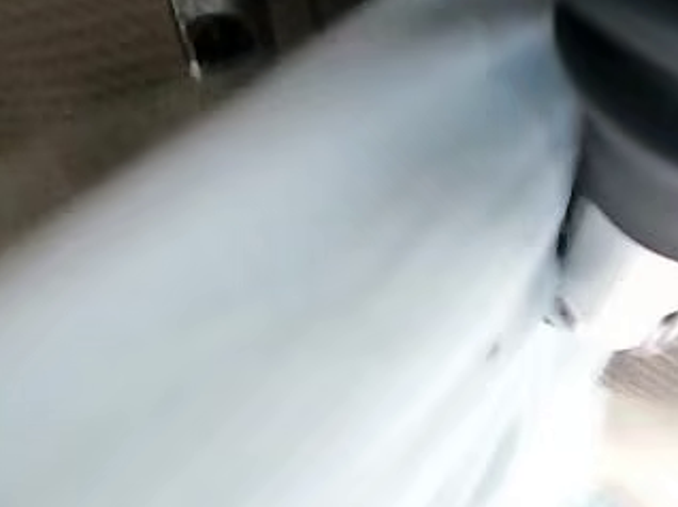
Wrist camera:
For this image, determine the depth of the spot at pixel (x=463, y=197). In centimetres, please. Around 9 centimetres.
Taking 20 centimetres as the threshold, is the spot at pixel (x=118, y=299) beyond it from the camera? No.
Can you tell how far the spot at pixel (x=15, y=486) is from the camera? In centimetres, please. Around 8 centimetres.
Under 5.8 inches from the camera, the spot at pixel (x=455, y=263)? Yes.
